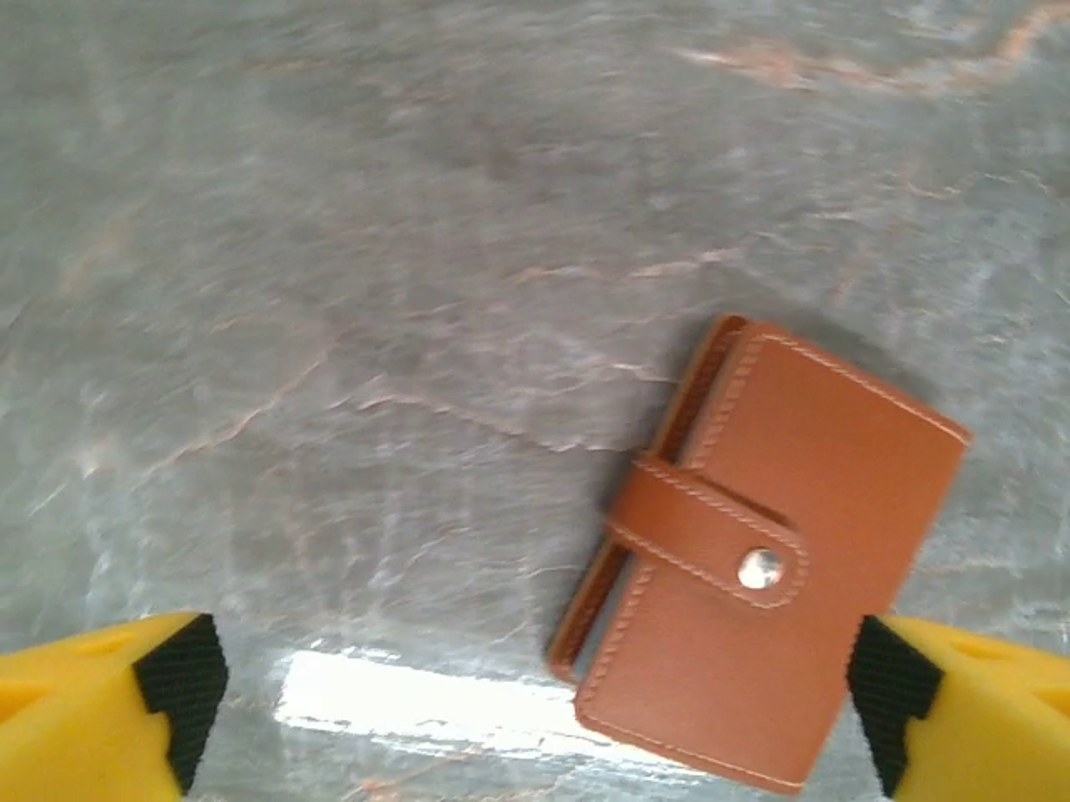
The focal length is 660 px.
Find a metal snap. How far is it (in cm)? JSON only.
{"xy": [759, 572], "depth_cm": 15.2}
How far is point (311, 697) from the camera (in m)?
0.160
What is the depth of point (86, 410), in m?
0.144
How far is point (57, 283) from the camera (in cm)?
14.0
